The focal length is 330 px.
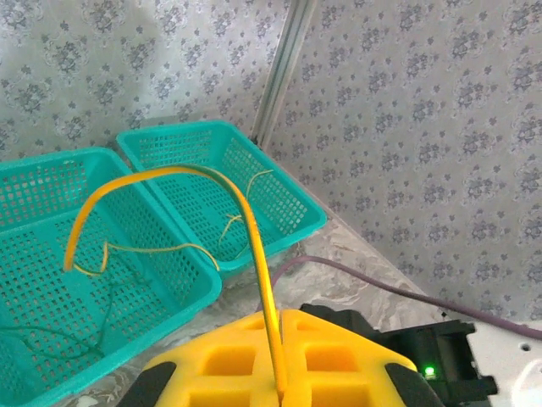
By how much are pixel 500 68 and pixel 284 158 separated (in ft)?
1.79

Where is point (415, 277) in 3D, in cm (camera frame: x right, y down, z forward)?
(33.0, 17.3, 77.7)

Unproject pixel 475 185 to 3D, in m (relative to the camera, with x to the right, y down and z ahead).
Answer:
(0.383, -0.036, 0.631)

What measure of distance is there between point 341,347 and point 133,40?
641 mm

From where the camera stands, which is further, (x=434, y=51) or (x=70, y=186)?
(x=434, y=51)

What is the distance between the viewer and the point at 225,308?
1.773 feet

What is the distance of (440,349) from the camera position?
276 mm

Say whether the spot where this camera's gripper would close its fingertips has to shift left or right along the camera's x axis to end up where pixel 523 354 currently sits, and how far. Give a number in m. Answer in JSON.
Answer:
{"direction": "right", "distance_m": 0.186}

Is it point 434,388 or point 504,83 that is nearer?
point 434,388

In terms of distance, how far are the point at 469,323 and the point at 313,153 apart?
0.65 metres

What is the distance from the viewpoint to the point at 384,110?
712mm

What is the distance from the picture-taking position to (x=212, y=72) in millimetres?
729

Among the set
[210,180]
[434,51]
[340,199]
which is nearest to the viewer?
[434,51]

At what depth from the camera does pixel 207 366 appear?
0.225 ft

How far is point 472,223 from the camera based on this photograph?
2.150ft

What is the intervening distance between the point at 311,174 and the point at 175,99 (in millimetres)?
395

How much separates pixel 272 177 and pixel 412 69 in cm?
34.9

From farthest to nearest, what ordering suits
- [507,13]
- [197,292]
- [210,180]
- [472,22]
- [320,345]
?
[210,180] > [472,22] > [507,13] > [197,292] > [320,345]

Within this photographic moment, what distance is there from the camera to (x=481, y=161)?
2.009 feet

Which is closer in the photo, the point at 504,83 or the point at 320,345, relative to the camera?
the point at 320,345

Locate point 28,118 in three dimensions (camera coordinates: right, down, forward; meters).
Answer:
(-0.401, -0.139, 0.534)

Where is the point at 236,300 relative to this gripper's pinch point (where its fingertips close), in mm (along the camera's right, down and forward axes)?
(-66, 126, 463)

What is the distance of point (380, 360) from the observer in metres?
0.06

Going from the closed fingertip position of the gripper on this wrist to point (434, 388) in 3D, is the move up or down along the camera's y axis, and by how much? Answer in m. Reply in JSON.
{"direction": "down", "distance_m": 0.110}

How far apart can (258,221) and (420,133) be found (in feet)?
1.24

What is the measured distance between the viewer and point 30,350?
0.41 metres

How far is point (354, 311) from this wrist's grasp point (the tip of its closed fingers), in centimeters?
20.0
